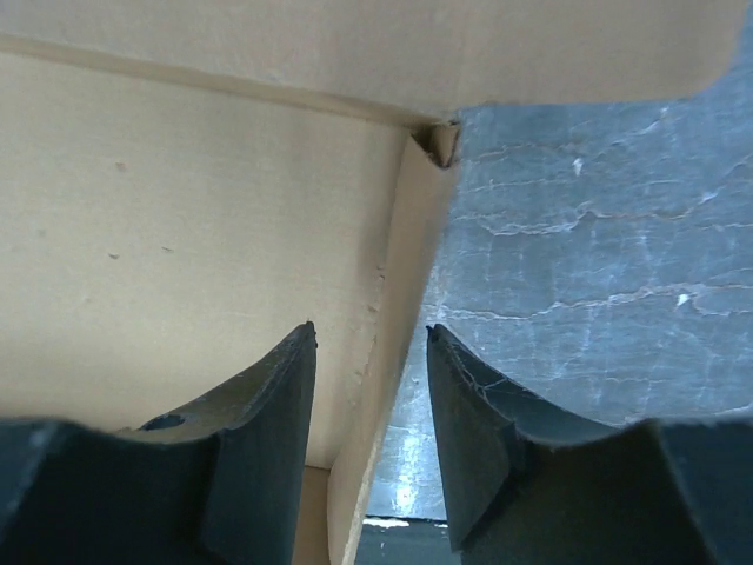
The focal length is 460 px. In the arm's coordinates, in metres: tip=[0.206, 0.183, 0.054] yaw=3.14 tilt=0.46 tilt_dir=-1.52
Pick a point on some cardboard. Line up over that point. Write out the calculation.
Cardboard: pixel (417, 59)
Spot straight below the gripper: (374, 278)
Offset right in the image ≈ 0.012 m
Offset up in the image ≈ 0.081 m
Image right, in the arm's axes = (cos(yaw), sin(yaw)) = (cos(3.14), sin(3.14)) = (-1.000, 0.002)
Image up, in the arm's axes = (-sin(yaw), cos(yaw)) = (-0.002, -1.000)
Move = offset right × image right + offset up × image up = 0.012 × (-1.000, 0.002) + 0.081 × (-0.002, -1.000) = (-0.012, -0.081) m
Goal = tip + move = (0.206, 0.183) + (-0.012, -0.081) = (0.194, 0.102) m
Distance to move = √((-0.012)² + (-0.081)²) = 0.082 m
Lined up to begin with (within 0.02 m)? 0.082 ≥ 0.02, so no
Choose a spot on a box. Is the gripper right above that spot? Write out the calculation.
Box: pixel (228, 170)
Spot straight below the gripper: (374, 278)
Offset right in the image ≈ -0.054 m
Offset up in the image ≈ 0.045 m
Image right, in the arm's axes = (cos(yaw), sin(yaw)) = (cos(3.14), sin(3.14)) = (-1.000, 0.002)
Image up, in the arm's axes = (-sin(yaw), cos(yaw)) = (-0.002, -1.000)
Move = offset right × image right + offset up × image up = -0.054 × (-1.000, 0.002) + 0.045 × (-0.002, -1.000) = (0.054, -0.045) m
Goal = tip + move = (0.206, 0.183) + (0.054, -0.045) = (0.260, 0.138) m
Distance to move = √(0.054² + (-0.045)²) = 0.070 m
Lined up (within 0.02 m)? 0.070 ≥ 0.02, so no
